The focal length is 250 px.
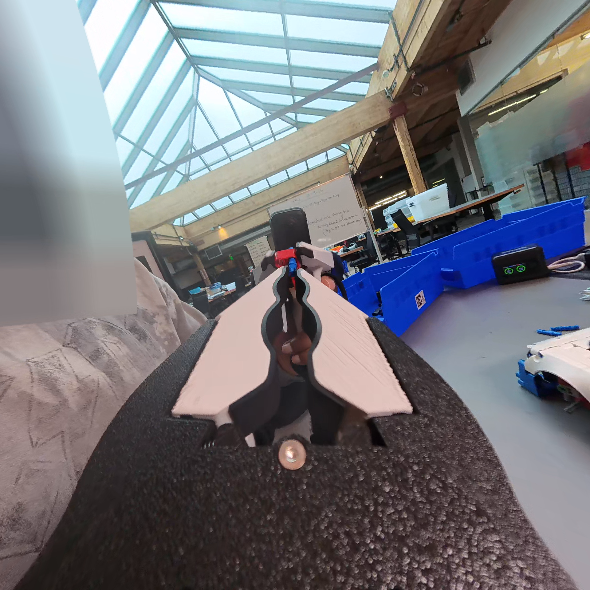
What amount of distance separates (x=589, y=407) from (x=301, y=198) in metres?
2.557

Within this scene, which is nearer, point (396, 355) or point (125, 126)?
point (396, 355)

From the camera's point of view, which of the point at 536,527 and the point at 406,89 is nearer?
the point at 536,527

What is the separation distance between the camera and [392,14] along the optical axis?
13.170ft

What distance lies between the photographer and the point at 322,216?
253.3 centimetres

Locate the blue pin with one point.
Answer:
(292, 265)

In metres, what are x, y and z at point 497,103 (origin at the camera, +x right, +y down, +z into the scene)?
(3.672, -3.472, 4.479)

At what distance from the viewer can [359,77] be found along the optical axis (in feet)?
16.001

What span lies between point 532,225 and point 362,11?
18.993 feet

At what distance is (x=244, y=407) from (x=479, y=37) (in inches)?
263.70

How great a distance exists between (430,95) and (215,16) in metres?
4.144

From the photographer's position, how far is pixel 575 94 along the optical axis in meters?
3.357

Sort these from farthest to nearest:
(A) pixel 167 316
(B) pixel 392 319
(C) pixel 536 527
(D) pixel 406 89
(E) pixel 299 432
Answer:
1. (D) pixel 406 89
2. (B) pixel 392 319
3. (A) pixel 167 316
4. (E) pixel 299 432
5. (C) pixel 536 527

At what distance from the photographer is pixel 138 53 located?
161.70 inches

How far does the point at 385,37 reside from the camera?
441.5cm

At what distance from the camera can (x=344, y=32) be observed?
446.3 centimetres

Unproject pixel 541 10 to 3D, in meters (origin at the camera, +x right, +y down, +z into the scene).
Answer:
(3.237, -3.732, 3.245)

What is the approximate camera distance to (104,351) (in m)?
0.234
